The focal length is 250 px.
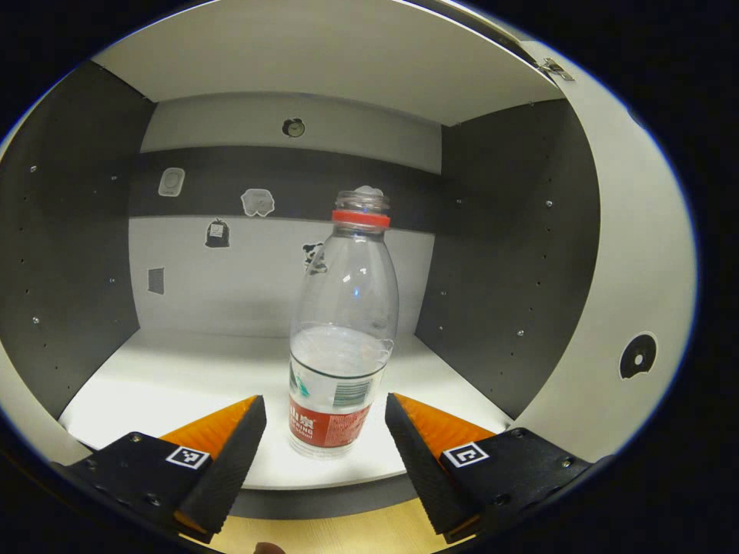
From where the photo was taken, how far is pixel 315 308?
121 mm

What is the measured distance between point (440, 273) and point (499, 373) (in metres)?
0.201

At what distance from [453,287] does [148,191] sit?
0.483m

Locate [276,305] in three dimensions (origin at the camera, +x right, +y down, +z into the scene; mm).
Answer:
(-135, 47, 339)

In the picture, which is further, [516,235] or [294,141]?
[294,141]

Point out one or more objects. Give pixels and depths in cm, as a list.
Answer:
- bottle (341, 332): 11.8 cm
- white shelf (172, 385): 18.4 cm

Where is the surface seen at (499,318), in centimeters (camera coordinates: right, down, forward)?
(16.1, 5.5, 26.7)

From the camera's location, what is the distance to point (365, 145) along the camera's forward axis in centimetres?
32.8

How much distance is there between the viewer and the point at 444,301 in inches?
14.90

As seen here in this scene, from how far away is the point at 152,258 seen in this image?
251mm

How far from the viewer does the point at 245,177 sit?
0.918 ft

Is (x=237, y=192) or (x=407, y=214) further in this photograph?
(x=407, y=214)

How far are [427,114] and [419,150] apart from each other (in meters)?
0.081

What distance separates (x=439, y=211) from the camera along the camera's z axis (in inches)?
15.34

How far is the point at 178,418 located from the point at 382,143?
0.482 m

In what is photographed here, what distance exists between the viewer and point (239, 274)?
31.0cm

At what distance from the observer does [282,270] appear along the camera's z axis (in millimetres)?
329
